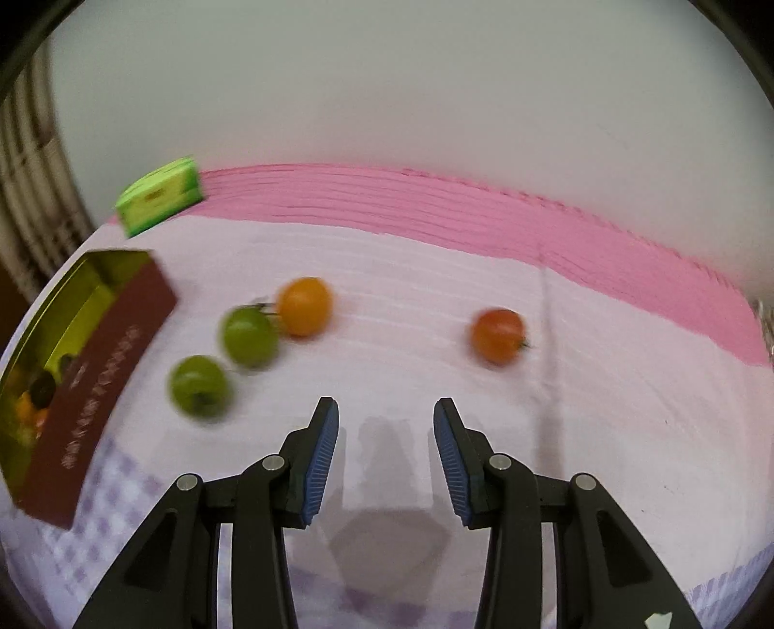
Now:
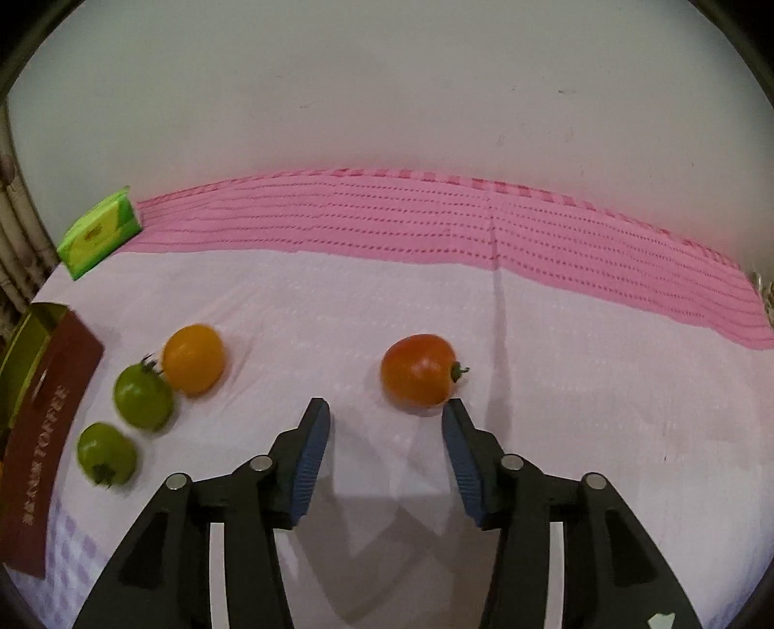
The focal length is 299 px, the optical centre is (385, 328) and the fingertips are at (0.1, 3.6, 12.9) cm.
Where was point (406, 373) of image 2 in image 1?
[487, 333]
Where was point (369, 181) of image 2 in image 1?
[435, 184]
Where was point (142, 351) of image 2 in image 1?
[238, 298]
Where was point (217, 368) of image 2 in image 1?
[325, 316]
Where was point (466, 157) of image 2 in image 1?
[514, 173]
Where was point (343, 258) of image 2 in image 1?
[422, 244]
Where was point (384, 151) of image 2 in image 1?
[444, 160]
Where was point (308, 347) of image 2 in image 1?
[405, 307]
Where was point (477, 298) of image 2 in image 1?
[529, 287]
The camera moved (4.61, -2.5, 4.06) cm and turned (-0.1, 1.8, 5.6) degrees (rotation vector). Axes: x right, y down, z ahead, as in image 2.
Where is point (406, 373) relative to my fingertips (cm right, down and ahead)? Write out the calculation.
Match in image 1: (487, 333)
Lens distortion: too large to triangulate
Depth ≈ 11.9 cm
Right of the camera = (x − centre x) × depth ÷ focal length = (406 − 385) × 11.9 ÷ 299 = 0.8 cm
Down from the camera = (y − centre y) × depth ÷ focal length = (373 − 328) × 11.9 ÷ 299 = 1.8 cm
From the fingertips = (right, down, depth) − fingertips = (0.8, 1.8, 11.9) − (0.1, 3.6, 12.9) = (0.7, -1.8, -1.0) cm
Between the fingers? no
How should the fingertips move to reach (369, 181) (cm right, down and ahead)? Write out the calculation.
Match in image 1: (435, 184)
Lens distortion: too large to triangulate
Depth ≈ 27.6 cm
Right of the camera ≈ -1.6 cm
Down from the camera ≈ -14.8 cm
From the fingertips = (right, down, depth) − fingertips = (-1.6, -14.8, 27.6) − (0.1, 3.6, 12.9) = (-1.7, -18.4, 14.7) cm
Between the fingers? no
